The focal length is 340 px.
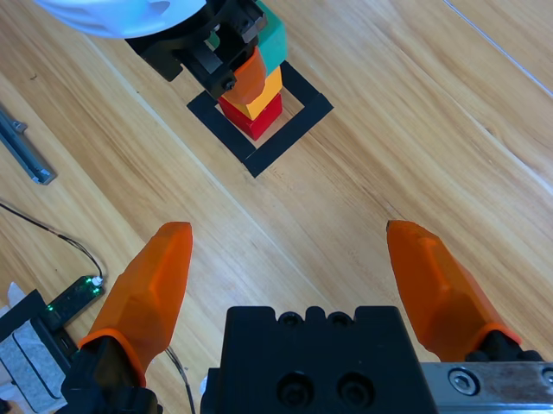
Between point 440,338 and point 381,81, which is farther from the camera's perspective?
point 381,81

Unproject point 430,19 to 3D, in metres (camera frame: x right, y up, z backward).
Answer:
(0.152, 0.192, -0.329)

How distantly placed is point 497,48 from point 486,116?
6.9cm

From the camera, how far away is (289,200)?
12.53 inches

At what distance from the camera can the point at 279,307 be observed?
30.8cm

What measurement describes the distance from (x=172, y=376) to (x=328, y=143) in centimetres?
26.0

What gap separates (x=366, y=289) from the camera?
30.5cm

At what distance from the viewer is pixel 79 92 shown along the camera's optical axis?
0.344 meters

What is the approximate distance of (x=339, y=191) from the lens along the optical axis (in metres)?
0.316

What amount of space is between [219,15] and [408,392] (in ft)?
0.494

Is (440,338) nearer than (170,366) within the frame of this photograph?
Yes

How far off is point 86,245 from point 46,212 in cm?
5.5

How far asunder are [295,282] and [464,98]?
0.235m

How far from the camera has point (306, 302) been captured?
0.307 meters

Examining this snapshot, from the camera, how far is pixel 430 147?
315mm

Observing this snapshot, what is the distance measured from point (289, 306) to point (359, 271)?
7.1 centimetres

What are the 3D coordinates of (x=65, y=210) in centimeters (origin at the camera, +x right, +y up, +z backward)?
(-20.8, 0.4, -33.1)

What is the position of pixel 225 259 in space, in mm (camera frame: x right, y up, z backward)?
(-47, -42, -316)

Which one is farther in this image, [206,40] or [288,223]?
[288,223]

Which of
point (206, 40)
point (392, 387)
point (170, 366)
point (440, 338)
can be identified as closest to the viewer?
point (392, 387)

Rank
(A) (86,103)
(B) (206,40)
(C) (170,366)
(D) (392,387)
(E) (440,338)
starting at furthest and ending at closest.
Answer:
(A) (86,103) > (C) (170,366) > (B) (206,40) > (E) (440,338) > (D) (392,387)

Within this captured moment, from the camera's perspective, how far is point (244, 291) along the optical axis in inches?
12.27

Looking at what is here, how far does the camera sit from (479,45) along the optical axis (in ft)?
1.059
